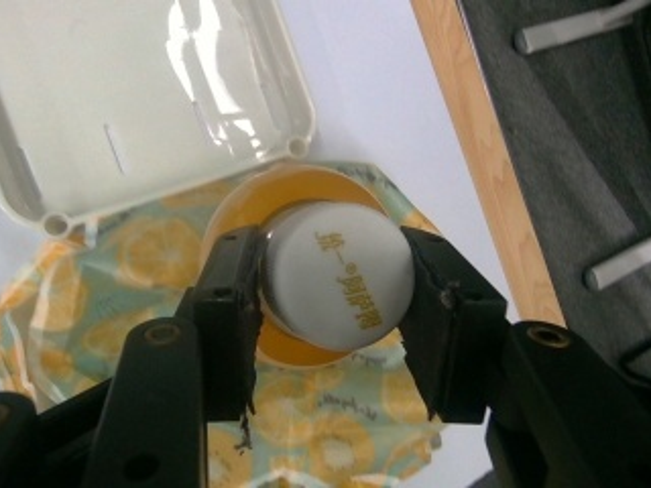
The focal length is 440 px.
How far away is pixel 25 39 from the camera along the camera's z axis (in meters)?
0.265

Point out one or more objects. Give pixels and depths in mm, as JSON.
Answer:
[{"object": "cloth", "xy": [139, 255], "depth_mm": 224}, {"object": "white cap", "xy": [342, 289], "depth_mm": 91}, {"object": "white tray", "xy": [15, 173], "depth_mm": 261}]

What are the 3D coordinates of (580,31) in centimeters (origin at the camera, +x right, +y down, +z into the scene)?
(73.6, -61.7, 134.7)

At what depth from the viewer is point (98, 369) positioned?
0.887ft

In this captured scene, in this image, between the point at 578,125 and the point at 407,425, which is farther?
the point at 578,125

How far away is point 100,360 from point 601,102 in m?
1.602

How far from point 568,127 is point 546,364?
4.942 feet

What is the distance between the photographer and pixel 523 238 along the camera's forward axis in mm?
469

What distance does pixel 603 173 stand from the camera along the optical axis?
4.648 feet

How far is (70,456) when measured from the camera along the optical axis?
0.195 feet

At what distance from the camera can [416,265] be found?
0.094 metres

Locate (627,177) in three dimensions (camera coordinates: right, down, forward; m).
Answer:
(0.938, -0.206, 1.465)

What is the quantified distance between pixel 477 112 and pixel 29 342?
0.426 metres

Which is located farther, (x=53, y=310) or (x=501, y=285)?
(x=501, y=285)

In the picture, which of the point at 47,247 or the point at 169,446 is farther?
the point at 47,247

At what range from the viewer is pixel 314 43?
13.96 inches

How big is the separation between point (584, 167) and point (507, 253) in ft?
3.674

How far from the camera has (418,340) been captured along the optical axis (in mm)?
92
